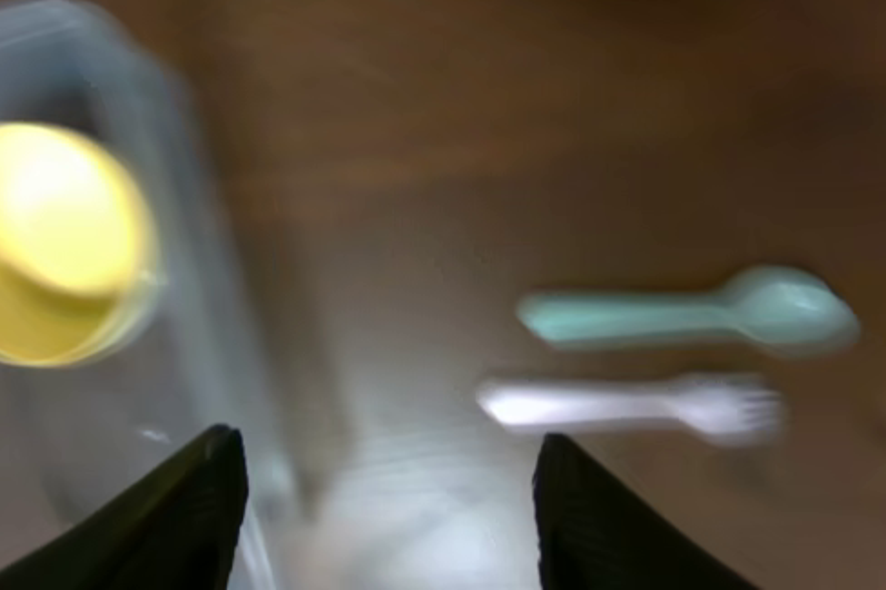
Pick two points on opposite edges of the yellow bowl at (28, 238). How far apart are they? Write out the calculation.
Real size ≈ 12.0 cm
Opposite edges: (29, 124), (29, 365)
Size in pixels = 365 − 124 = 241 px
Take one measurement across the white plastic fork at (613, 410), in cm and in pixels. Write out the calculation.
Real size ≈ 16.6 cm
Opposite edges: (483, 410), (781, 410)
Size in pixels = 781 − 483 = 298 px
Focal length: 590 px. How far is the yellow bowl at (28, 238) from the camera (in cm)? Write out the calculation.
Distance = focal length × real size ÷ size in pixels = 590 × 12.0 ÷ 241 = 29.4 cm
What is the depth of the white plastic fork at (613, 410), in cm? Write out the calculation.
Distance = focal length × real size ÷ size in pixels = 590 × 16.6 ÷ 298 = 32.9 cm
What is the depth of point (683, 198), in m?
0.32
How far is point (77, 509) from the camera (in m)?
0.37
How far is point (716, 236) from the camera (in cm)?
31.7
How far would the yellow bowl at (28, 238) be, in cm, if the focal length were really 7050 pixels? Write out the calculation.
Distance = focal length × real size ÷ size in pixels = 7050 × 12.0 ÷ 241 = 351.0 cm
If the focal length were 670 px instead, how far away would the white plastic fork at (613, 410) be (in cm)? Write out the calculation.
Distance = focal length × real size ÷ size in pixels = 670 × 16.6 ÷ 298 = 37.3 cm
